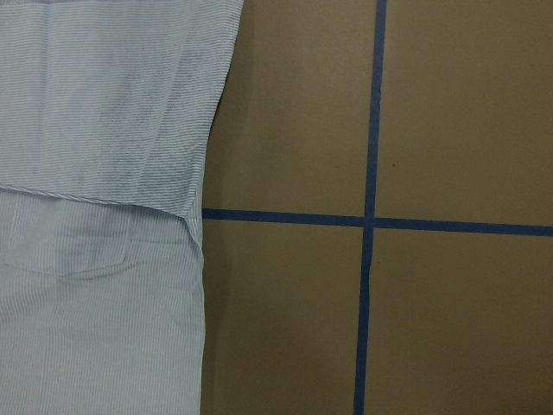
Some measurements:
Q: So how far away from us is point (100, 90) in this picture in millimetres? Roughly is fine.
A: 377 millimeters
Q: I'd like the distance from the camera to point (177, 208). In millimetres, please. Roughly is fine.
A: 370 millimeters
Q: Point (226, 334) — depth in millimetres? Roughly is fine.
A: 377 millimeters
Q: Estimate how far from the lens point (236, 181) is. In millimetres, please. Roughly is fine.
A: 384 millimeters
